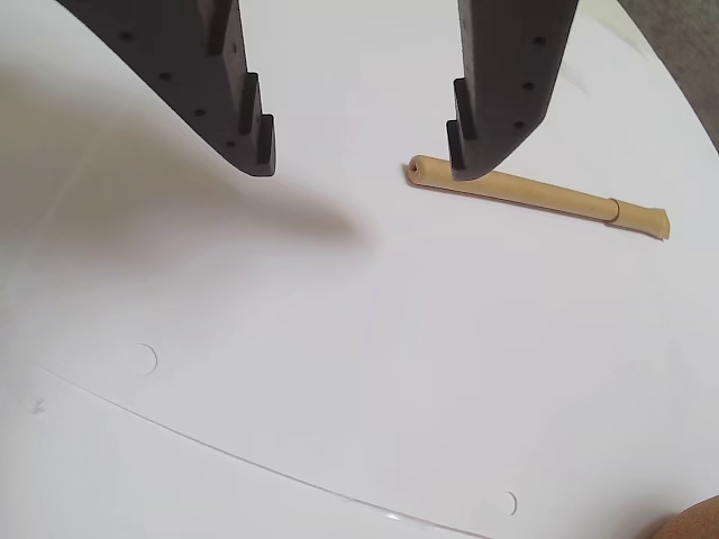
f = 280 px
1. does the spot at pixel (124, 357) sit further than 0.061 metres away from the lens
Yep.
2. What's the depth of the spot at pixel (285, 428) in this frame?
0.134 metres.
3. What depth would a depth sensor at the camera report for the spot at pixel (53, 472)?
0.105 metres.
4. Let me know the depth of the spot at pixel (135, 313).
0.132 metres.
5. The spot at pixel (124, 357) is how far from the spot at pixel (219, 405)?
0.048 metres.
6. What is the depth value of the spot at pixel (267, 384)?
0.137 metres.
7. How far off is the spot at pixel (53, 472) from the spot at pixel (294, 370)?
0.099 metres.
